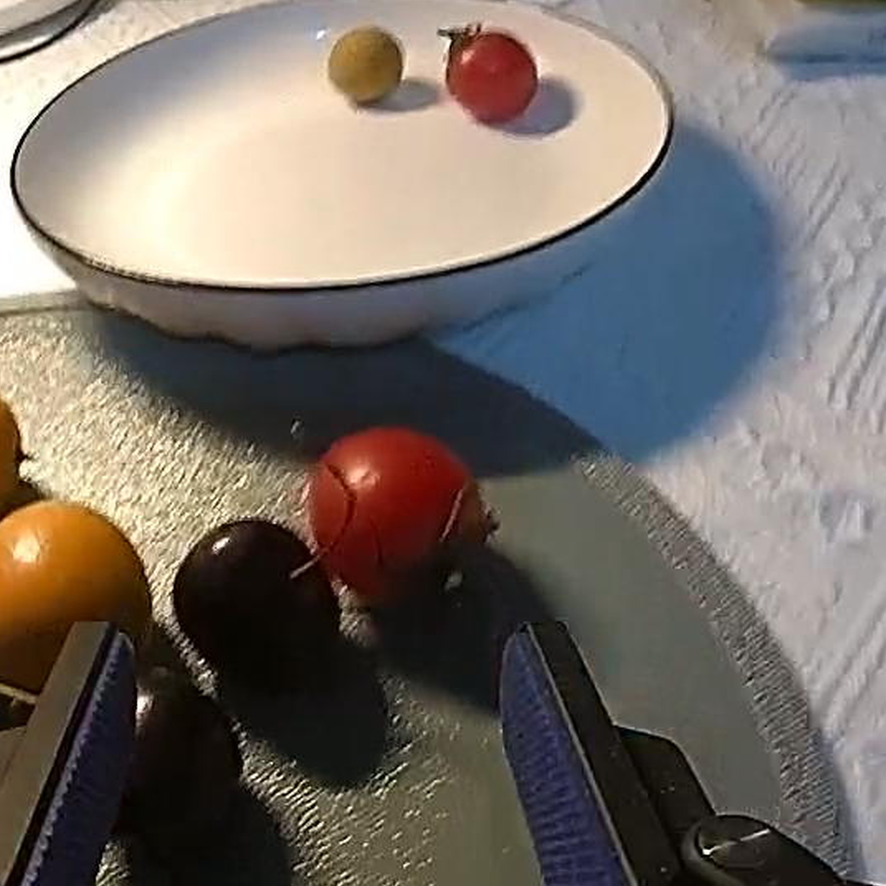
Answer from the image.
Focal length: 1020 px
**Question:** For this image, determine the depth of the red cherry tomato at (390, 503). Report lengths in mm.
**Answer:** Approx. 167 mm

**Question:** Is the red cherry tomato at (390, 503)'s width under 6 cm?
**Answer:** Yes

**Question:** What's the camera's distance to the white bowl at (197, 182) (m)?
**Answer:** Approx. 0.294 m

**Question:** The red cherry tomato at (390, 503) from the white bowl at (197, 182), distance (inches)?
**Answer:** Approx. 6.2 in

